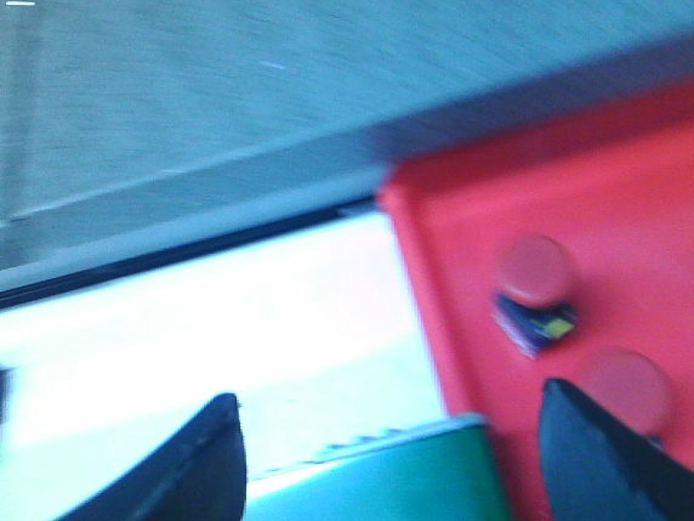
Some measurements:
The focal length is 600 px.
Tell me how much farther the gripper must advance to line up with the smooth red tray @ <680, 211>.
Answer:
approximately 26.5cm
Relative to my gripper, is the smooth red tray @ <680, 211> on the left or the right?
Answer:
right
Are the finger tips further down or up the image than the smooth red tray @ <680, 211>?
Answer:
down
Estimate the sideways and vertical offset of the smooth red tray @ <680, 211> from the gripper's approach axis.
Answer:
right by 17.8cm, down by 2.7cm
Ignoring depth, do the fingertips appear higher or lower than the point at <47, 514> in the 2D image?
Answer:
higher
